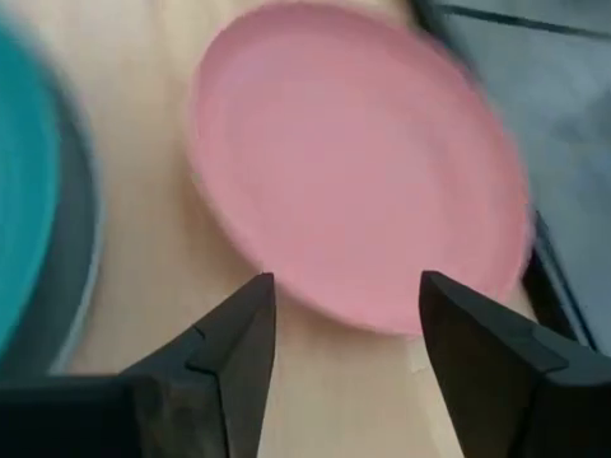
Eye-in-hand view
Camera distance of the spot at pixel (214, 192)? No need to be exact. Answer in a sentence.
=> The spot at pixel (214, 192) appears at a camera distance of 19 cm.
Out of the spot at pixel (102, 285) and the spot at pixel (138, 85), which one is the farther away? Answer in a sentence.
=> Of the spot at pixel (102, 285) and the spot at pixel (138, 85), the camera is farther from the spot at pixel (138, 85).
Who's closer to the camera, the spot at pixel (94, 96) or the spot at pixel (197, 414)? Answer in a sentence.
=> Of the spot at pixel (94, 96) and the spot at pixel (197, 414), the shallower in depth is the spot at pixel (197, 414).
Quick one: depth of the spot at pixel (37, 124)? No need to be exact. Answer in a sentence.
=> The spot at pixel (37, 124) sits 13 cm from the camera.
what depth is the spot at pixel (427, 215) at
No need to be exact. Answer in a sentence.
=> Looking through the camera, the spot at pixel (427, 215) is about 24 cm away.
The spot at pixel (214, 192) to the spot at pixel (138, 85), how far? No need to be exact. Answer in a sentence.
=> A string stretched from the spot at pixel (214, 192) to the spot at pixel (138, 85) would measure 7 cm.
